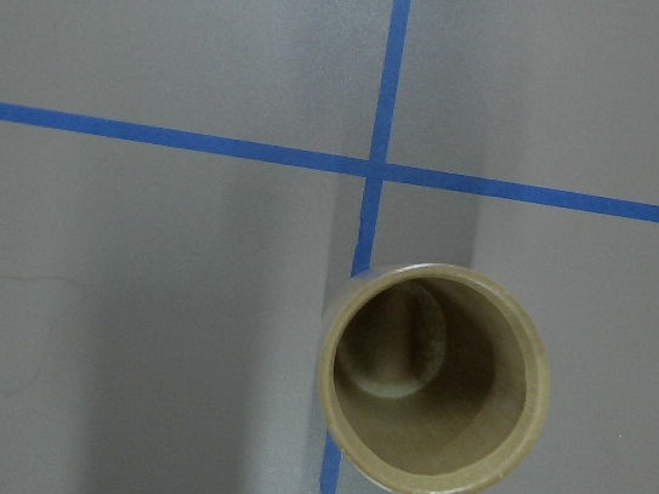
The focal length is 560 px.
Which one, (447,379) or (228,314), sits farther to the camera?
(228,314)

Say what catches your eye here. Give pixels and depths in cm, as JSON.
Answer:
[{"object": "tan cup", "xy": [435, 375], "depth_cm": 31.2}]

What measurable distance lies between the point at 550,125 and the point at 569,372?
14.6 cm

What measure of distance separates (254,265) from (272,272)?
1.1 centimetres

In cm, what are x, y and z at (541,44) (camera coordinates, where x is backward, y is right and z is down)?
(-33.1, 12.7, -12.1)

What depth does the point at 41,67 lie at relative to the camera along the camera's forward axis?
0.325 m

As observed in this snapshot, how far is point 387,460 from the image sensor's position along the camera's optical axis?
8.09 inches

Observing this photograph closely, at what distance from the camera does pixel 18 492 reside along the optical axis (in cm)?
31.9

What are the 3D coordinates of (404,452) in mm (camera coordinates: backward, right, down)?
(-225, 30, 82)

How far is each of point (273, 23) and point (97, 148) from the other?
0.125 metres

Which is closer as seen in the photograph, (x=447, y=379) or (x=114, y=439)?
(x=447, y=379)

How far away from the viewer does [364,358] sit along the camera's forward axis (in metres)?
0.318

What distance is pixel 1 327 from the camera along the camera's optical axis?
321 mm

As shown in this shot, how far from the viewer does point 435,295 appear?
0.313 meters

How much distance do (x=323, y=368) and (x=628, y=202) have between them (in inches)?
9.13

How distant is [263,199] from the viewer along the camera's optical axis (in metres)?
0.326

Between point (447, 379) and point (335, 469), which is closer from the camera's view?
point (447, 379)

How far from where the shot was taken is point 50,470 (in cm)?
32.0
